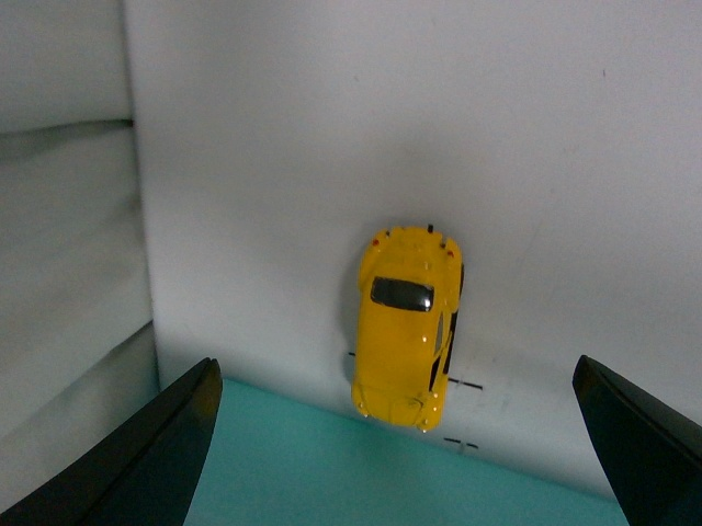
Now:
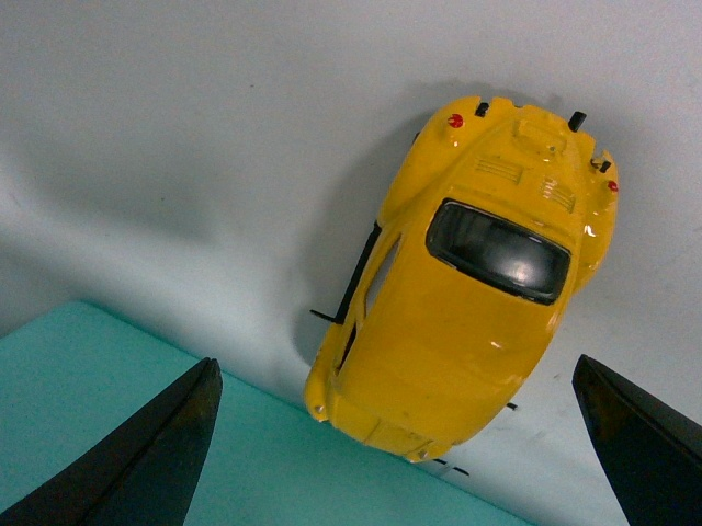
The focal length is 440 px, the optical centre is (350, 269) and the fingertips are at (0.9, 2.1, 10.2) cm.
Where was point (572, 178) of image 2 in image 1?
[427, 254]
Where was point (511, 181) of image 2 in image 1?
[400, 263]
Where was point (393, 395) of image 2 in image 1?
[379, 374]
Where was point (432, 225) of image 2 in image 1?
[372, 289]
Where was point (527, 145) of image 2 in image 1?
[405, 246]
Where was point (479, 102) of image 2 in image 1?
[386, 231]
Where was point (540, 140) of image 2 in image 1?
[411, 242]
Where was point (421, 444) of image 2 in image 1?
[418, 411]
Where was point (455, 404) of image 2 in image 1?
[408, 372]
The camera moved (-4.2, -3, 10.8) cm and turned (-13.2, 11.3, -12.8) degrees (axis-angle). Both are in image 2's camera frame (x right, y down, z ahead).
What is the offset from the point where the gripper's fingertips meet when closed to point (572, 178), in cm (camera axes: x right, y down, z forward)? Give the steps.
Same point in image 1: (427, 254)
Lens distortion: small
With the camera's turn undone = (427, 254) rotated by (13.2, -11.3, 12.8) degrees = (354, 160)
Parallax in x = 354 - 572 = -218 px
Pixels from centre = 354 - 350 = 4 px
Depth = (focal length × move right - pixels from centre × move ahead) / parallax = (440 × (-4.2) - 4 × 10.8) / (-218) = (-1848 - 43.2) / (-218) = -1891.2 / (-218) = 8.7 cm
Right of the camera = (x - centre x) × depth / focal length = (572 - 350) × 8.7 / 440 = 4.4 cm
Down from the camera = (y - centre y) × depth / focal length = (178 - 269) × 8.7 / 440 = -1.8 cm
Offset = (right, down, depth) - fingertips = (4.4, -1.8, 8.7) - (0.9, 2.1, 10.2) = (3.5, -3.9, -1.5) cm
Between the fingers? no
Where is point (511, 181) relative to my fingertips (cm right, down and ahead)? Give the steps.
Same point in image 1: (400, 263)
Lens distortion: small
With the camera's turn undone = (400, 263) rotated by (13.2, -11.3, 12.8) degrees = (325, 162)
Parallax in x = 325 - 511 = -186 px
Pixels from centre = 325 - 350 = -25 px
Depth = (focal length × move right - pixels from centre × move ahead) / parallax = (440 × (-4.2) - (-25) × 10.8) / (-186) = (-1848 - (-270)) / (-186) = -1578 / (-186) = 8.5 cm
Right of the camera = (x - centre x) × depth / focal length = (511 - 350) × 8.5 / 440 = 3.1 cm
Down from the camera = (y - centre y) × depth / focal length = (181 - 269) × 8.5 / 440 = -1.7 cm
Offset = (right, down, depth) - fingertips = (3.1, -1.7, 8.5) - (0.9, 2.1, 10.2) = (2.2, -3.8, -1.7) cm
Between the fingers? no
